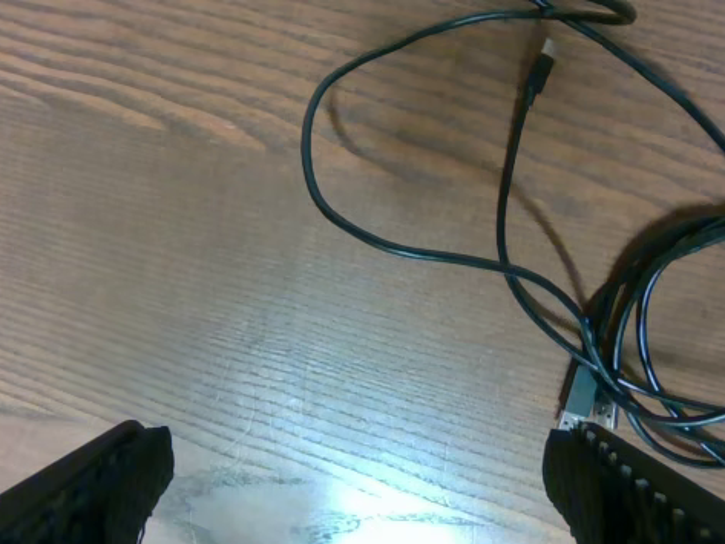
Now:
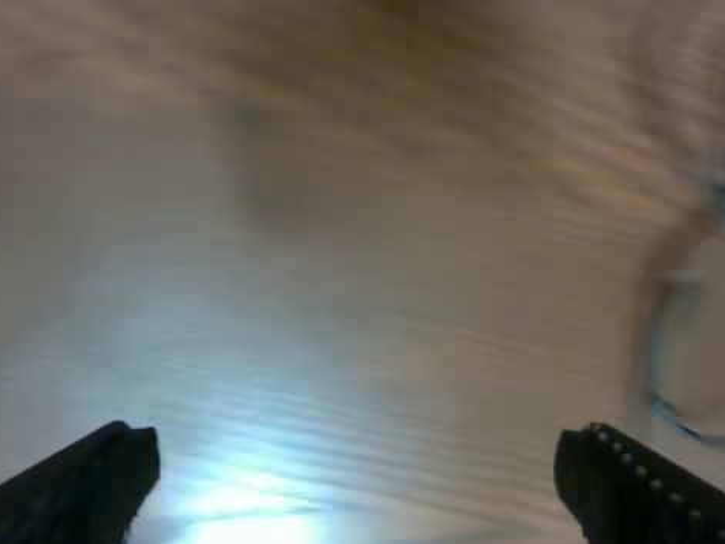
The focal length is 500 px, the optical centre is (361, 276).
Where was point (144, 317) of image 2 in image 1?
[366, 344]
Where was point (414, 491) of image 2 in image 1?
hidden
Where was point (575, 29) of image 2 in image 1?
out of view
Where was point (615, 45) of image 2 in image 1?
out of view
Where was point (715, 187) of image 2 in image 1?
out of view
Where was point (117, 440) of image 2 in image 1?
on the gripper
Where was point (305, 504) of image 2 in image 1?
[485, 523]
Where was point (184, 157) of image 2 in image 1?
[406, 219]
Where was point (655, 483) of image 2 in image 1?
on the gripper
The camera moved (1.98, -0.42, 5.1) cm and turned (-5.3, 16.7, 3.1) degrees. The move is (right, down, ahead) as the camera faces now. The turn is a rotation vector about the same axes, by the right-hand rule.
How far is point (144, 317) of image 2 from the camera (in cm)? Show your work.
In image 1: (366, 344)
Lens distortion: small
Without the rotation = (366, 344) rotated by (5.3, -16.7, -3.1) degrees = (220, 302)
Parallax in x = 220 − 144 = 76 px
Pixels from centre = 220 − 361 = -141 px
Depth = (focal length × move right − pixels from centre × move ahead) ÷ parallax = (500 × 1.98 − (-141) × 5.1) ÷ 76 = (990 − (-719.1)) ÷ 76 = 1709.1 ÷ 76 = 22.5 cm
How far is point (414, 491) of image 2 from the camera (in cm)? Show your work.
In image 1: hidden, so can't triangulate
Estimated depth ≈ 26.5 cm
